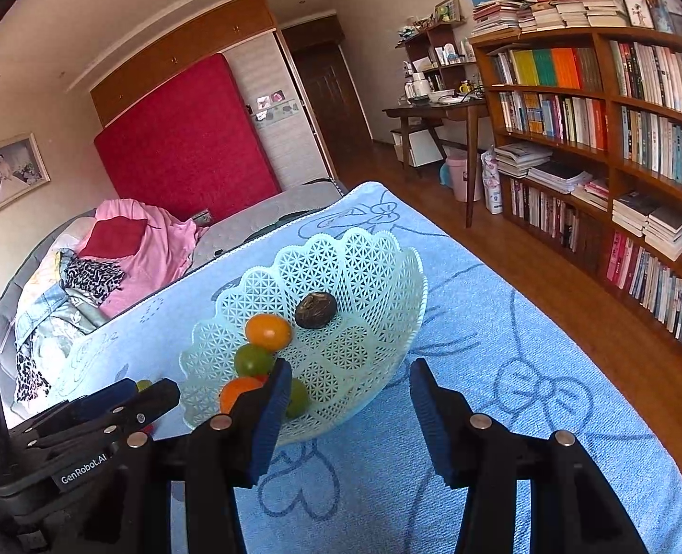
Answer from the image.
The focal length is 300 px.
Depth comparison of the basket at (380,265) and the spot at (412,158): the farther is the spot at (412,158).
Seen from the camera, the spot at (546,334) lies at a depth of 0.2 m.
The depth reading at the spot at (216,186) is 2.8 m.
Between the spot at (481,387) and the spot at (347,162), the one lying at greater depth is the spot at (347,162).
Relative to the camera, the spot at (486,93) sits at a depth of 1.2 m.
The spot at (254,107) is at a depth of 2.8 m.
